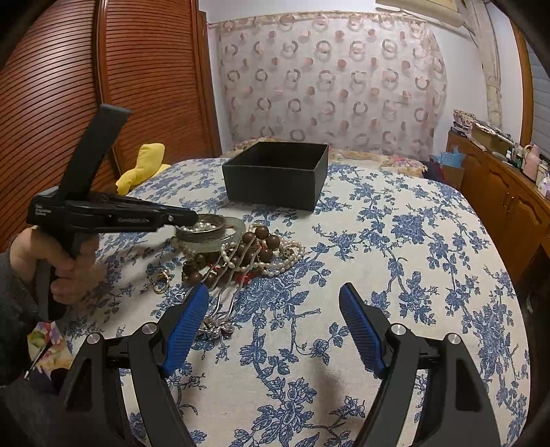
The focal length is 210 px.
From this vantage point, how far off is the spot at pixel x=174, y=339?
A: 7.0 cm B: 2.8 cm C: 1.8 cm D: 4.4 cm
A

From this vantage point, how far off is the spot at pixel x=309, y=258?
A: 60.9 cm B: 35.5 cm C: 20.7 cm D: 12.1 cm
C

From this vantage point, how far off is the spot at pixel x=117, y=304?
A: 8.2 cm B: 16.7 cm C: 2.0 cm D: 4.0 cm
B

From this vantage point, how far off is the spot at pixel x=359, y=388?
A: 5.4 cm B: 10.4 cm C: 2.8 cm
B

From this vantage point, how far off is the spot at pixel x=146, y=196?
A: 36.5 cm B: 17.8 cm
A

From this vantage point, how far off is the spot at pixel x=262, y=237?
A: 74.6 cm B: 10.5 cm C: 38.9 cm D: 20.3 cm
D

